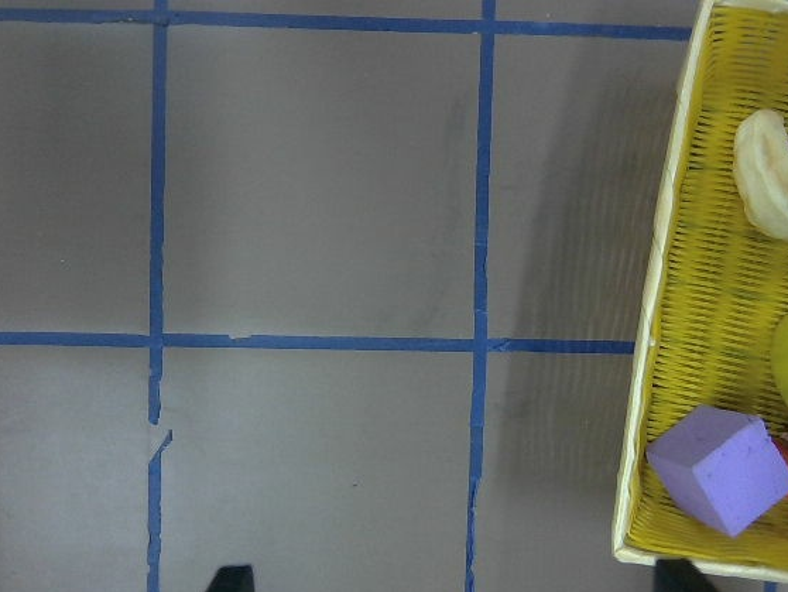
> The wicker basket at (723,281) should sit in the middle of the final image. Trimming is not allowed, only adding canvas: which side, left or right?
Right.
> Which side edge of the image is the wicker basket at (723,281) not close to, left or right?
Left.
